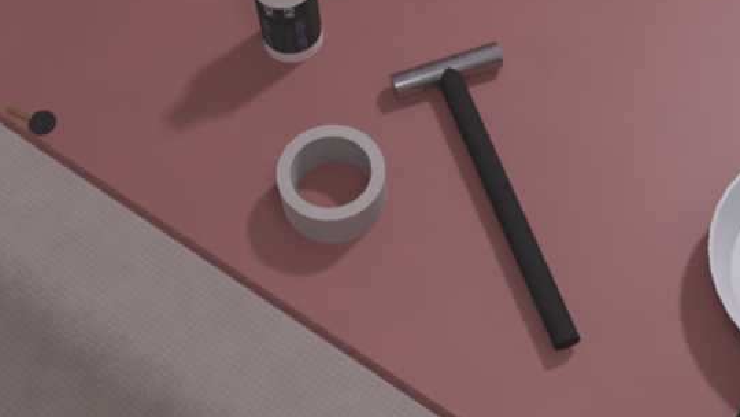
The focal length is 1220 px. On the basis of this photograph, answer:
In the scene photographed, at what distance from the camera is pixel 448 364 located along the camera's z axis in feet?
3.58

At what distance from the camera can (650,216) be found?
114.6 centimetres

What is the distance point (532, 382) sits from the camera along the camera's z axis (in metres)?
1.08

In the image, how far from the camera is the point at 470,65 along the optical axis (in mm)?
1204

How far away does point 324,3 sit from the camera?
4.188ft

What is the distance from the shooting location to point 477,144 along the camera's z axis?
116.1cm

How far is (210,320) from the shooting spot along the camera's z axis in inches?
83.63

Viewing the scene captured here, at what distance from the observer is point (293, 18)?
1179mm

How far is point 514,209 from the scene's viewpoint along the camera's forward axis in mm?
1128
